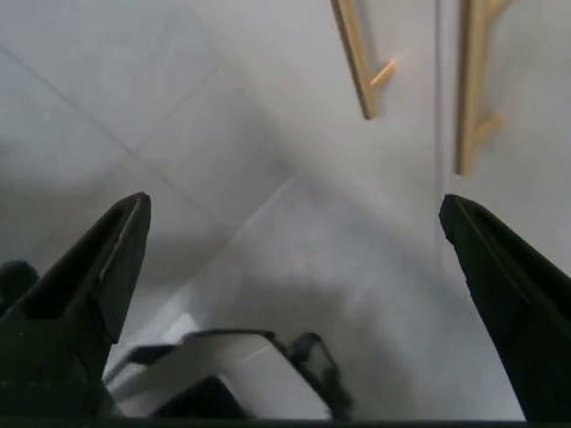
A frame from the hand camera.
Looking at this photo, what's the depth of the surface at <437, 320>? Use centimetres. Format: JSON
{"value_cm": 72.3}

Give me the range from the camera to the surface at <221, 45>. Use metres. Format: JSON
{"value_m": 0.647}

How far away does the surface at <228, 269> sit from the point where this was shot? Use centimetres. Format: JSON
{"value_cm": 96.7}

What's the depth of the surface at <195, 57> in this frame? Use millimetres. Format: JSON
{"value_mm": 644}

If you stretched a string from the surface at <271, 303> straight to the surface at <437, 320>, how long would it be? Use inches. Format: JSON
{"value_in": 13.6}

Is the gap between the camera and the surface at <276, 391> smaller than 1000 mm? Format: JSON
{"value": true}

